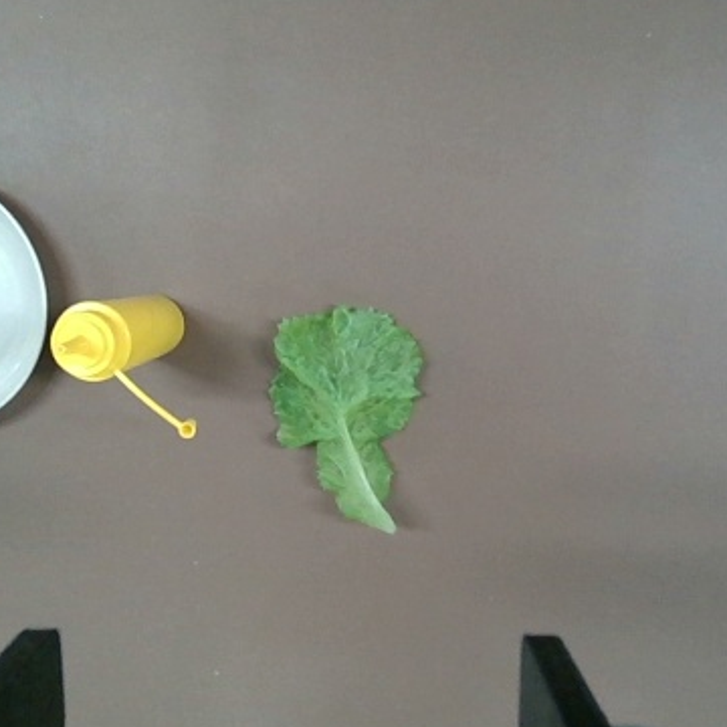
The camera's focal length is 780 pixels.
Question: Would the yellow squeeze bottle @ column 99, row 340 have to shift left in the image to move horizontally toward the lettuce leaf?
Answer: no

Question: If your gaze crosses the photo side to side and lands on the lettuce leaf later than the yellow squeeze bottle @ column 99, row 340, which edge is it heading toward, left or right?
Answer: right

